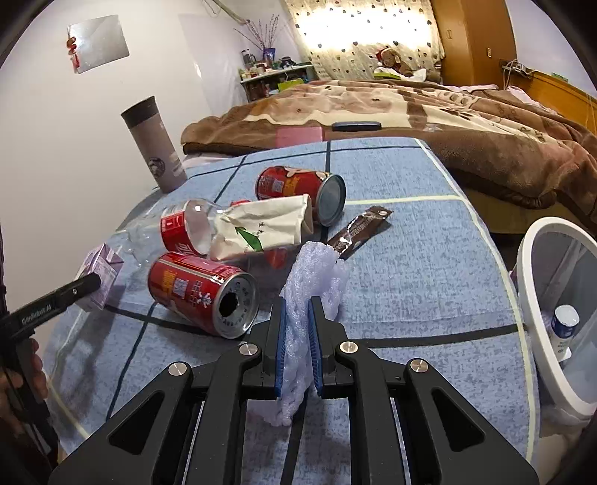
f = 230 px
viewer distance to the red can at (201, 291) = 135 mm
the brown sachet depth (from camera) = 199 mm
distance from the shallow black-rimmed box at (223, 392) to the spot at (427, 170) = no shallow black-rimmed box visible
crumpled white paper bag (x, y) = (261, 227)
